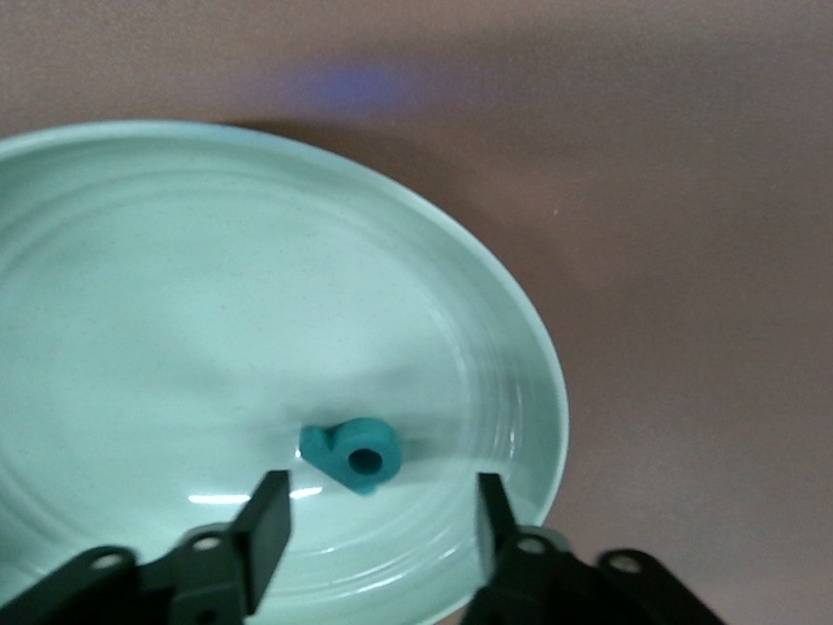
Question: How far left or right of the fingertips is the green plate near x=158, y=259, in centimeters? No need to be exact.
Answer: 6 cm left

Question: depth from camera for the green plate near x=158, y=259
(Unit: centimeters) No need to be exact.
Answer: ~13 cm

